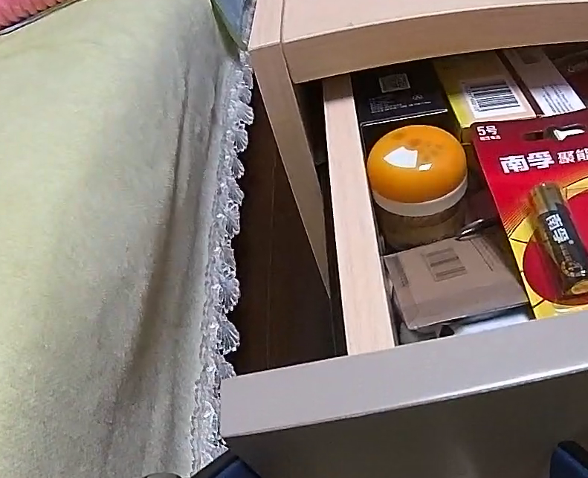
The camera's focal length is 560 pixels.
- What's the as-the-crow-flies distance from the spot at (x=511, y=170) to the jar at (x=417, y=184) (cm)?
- 4.1 centimeters.
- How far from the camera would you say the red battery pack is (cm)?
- 20.6 centimeters.
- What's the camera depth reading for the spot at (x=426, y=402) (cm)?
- 10.1 centimeters.
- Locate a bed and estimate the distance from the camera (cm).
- (x=2, y=251), 32.3 centimeters
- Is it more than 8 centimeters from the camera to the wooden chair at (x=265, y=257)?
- I can't find the wooden chair in this picture.
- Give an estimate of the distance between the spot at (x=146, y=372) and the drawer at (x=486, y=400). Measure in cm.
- 32.5 centimeters.
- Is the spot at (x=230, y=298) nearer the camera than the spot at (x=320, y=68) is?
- No.
